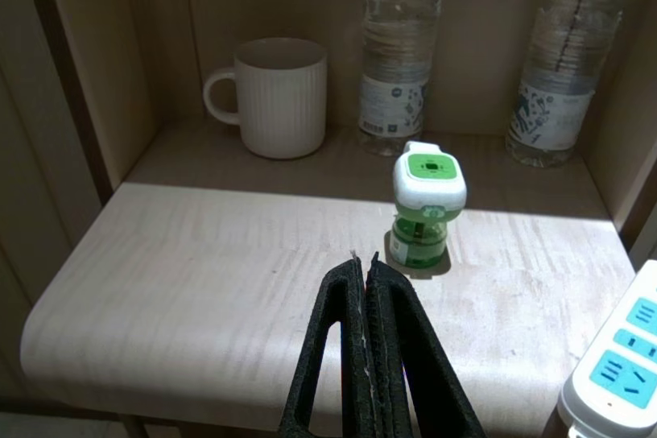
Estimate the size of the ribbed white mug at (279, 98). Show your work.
Physical span ~ 12.6 cm
Edges: (204, 98), (326, 98)
Span in the image = 326 - 204 = 122 px
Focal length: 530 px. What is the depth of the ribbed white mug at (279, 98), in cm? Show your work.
Depth = focal length * physical span / span in the image = 530 * 12.6 / 122 = 54.7 cm
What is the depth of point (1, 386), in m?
1.111
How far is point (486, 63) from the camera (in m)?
0.547
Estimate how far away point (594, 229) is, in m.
0.468
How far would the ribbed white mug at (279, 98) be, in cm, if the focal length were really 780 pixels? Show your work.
Depth = focal length * physical span / span in the image = 780 * 12.6 / 122 = 80.6 cm
